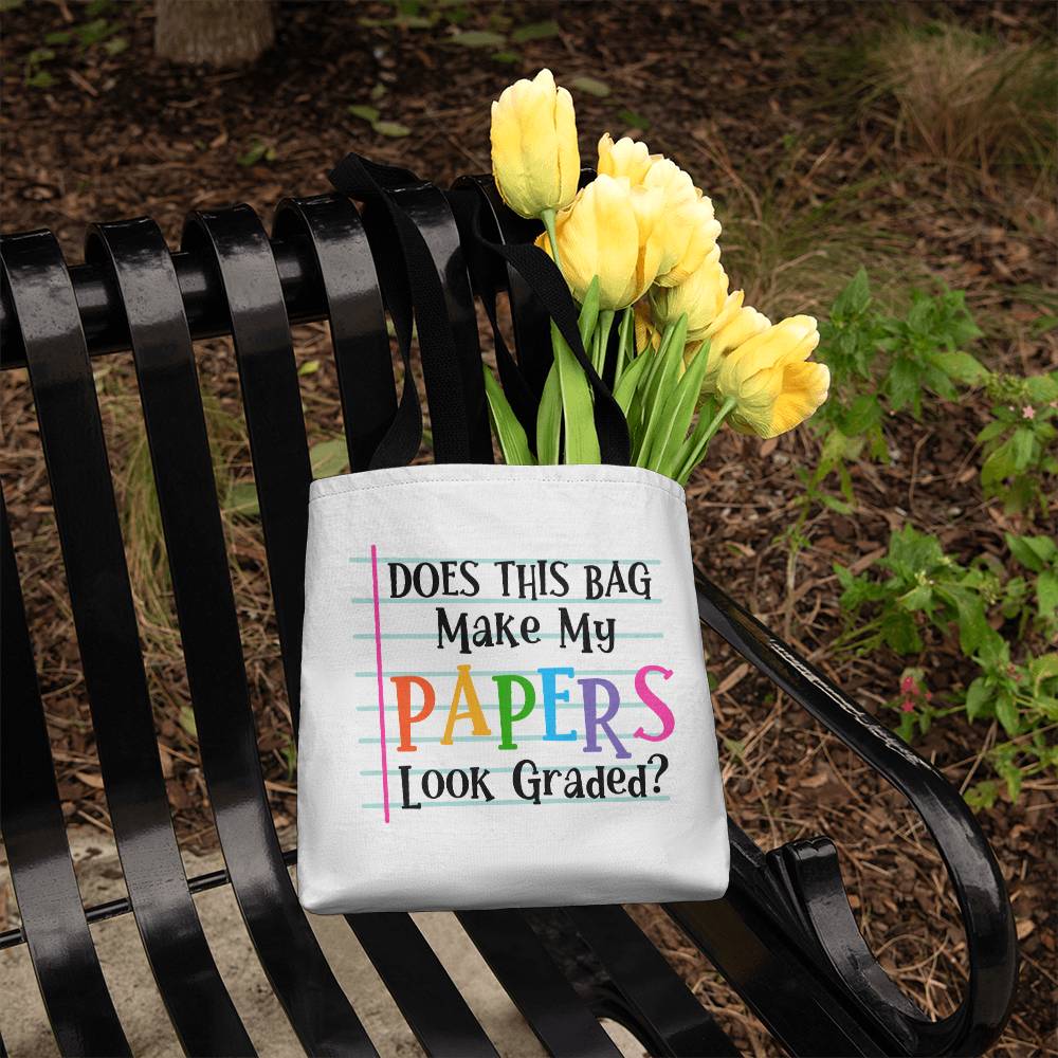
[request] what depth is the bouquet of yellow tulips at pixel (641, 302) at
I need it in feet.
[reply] 6.1
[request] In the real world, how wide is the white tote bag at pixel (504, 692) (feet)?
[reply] 1.2
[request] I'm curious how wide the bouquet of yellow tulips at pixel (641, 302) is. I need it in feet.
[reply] 0.8
